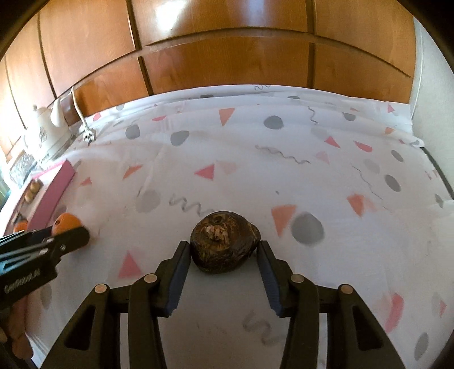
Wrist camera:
* **breadth of the dark brown fruit:** 4 cm
